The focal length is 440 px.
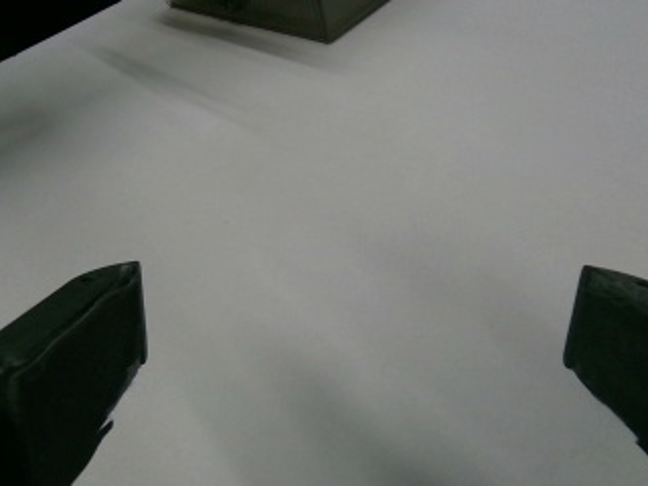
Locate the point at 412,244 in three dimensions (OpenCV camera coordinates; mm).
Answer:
(37, 0, 188)

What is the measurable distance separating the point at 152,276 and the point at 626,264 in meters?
0.198

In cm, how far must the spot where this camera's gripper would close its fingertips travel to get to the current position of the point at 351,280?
7.2

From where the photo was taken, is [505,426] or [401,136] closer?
[505,426]

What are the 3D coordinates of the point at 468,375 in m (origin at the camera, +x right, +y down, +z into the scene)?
(0.048, 0.044, 0.148)

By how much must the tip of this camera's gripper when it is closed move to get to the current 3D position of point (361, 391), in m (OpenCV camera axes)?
(0.008, 0.045, 0.040)

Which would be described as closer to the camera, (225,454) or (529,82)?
(225,454)

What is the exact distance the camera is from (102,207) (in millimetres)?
254

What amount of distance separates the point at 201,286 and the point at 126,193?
9.8 cm

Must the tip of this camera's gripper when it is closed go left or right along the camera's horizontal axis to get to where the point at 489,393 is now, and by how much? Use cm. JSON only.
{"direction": "right", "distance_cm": 4.8}

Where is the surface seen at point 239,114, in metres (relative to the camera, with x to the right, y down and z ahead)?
(-0.055, -0.084, 0.284)

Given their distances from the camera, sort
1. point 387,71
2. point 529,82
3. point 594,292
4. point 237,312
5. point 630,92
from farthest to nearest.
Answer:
1. point 387,71
2. point 529,82
3. point 630,92
4. point 237,312
5. point 594,292

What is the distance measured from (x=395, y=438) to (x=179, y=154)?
0.208 metres

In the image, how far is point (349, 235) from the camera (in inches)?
7.82

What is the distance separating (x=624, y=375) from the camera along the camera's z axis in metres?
0.074

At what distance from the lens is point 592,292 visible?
0.253 feet

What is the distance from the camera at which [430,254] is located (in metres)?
0.183

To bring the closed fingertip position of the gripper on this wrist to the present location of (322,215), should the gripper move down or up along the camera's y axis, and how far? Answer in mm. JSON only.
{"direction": "up", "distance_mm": 19}

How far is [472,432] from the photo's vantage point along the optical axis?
137mm

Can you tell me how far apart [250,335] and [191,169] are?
12.4 cm

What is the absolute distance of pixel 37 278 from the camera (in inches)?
8.99

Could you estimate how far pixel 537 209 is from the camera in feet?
0.605

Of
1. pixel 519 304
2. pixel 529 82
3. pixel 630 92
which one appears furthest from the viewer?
pixel 529 82

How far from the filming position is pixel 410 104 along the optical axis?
24.9 centimetres

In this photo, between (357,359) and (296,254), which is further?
(296,254)

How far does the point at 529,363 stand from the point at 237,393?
0.102 meters
